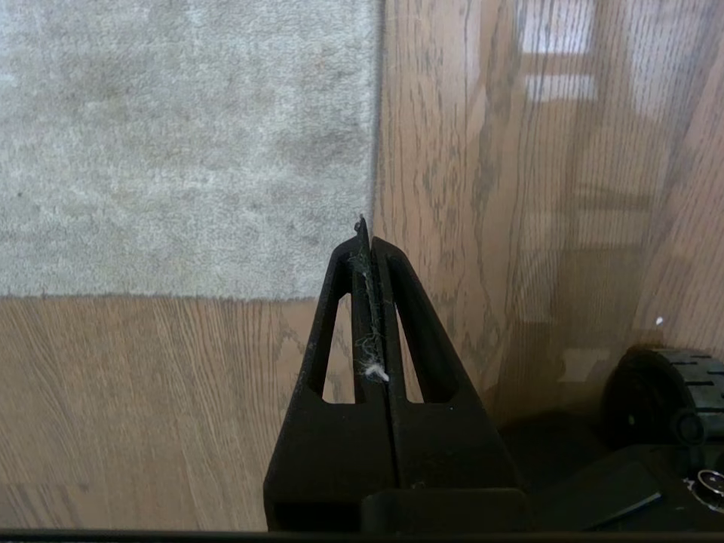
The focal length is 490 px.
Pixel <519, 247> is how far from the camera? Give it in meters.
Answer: It's roughly 0.500 m from the lens.
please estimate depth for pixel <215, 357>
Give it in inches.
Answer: Around 21.2 in.
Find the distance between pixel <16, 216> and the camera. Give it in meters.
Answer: Around 0.454 m.
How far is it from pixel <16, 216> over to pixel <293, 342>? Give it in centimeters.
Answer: My estimate is 30.8 cm.
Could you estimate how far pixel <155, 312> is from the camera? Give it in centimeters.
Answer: 51.0 cm or so.
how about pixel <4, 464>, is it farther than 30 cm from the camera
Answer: yes
